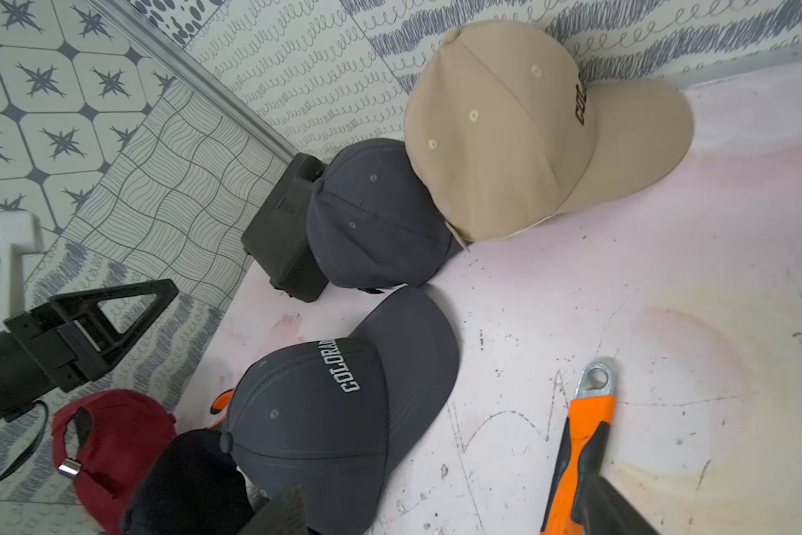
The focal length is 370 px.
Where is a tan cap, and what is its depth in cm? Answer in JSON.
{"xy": [526, 148], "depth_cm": 28.6}
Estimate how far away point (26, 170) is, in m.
0.531
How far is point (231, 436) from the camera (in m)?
0.322
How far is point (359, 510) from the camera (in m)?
0.309
